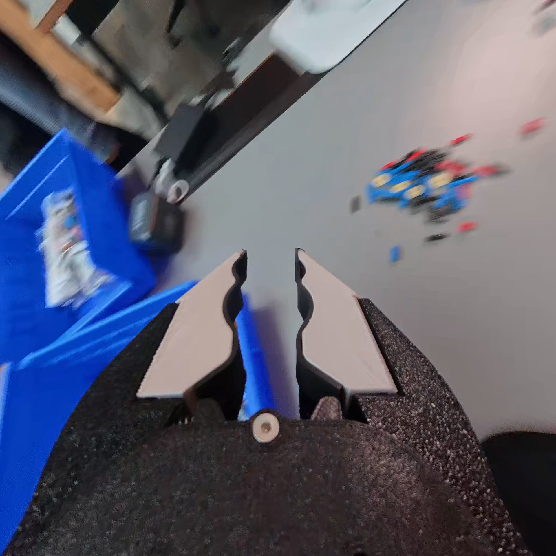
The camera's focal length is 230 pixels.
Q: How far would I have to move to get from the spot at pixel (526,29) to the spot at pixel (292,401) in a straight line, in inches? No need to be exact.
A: Best guess: 18 inches.
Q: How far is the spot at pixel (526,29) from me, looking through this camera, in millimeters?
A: The camera is 241 millimeters from the spot at pixel (526,29).
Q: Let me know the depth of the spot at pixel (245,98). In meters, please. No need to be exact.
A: I'd say 0.38 meters.
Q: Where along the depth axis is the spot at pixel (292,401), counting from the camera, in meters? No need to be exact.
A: The camera is 0.25 meters from the spot at pixel (292,401).
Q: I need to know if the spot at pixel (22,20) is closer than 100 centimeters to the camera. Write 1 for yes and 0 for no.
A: 0
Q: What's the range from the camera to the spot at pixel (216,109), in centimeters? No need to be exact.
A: Somewhere near 40 centimeters.
